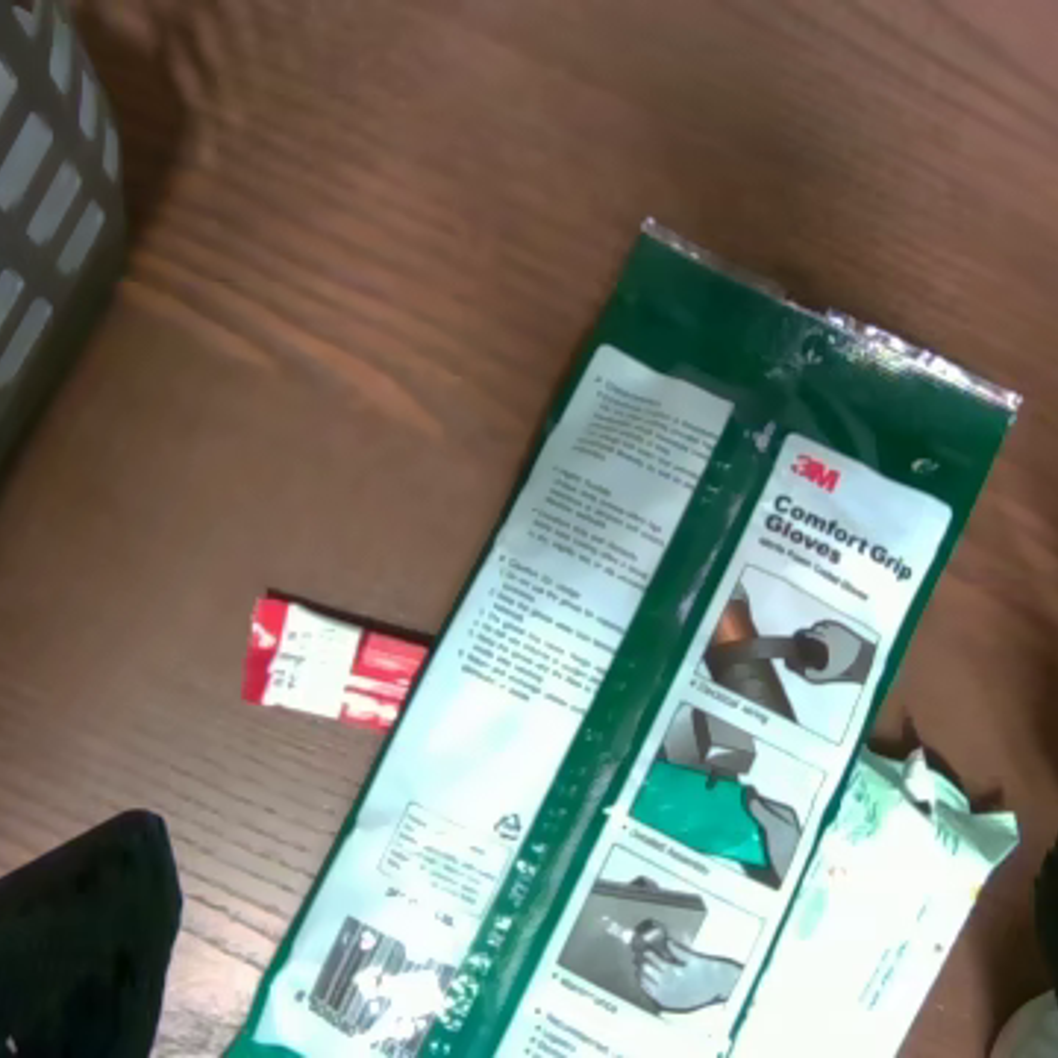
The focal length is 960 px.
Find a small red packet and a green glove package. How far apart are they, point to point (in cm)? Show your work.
Small red packet: pixel (336, 659), depth: about 30.4 cm
Green glove package: pixel (683, 706), depth: about 29.3 cm
Gap in the image plane: about 11.0 cm
Depth gap = 30.4 - 29.3 = 1.1 cm
Total distance = sqrt(gap in the image plane^2 + depth gap^2) = sqrt(11.0^2 + 1.1^2) = 11.1 cm
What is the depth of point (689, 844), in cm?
28.6
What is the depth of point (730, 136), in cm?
34.8
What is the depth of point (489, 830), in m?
0.288
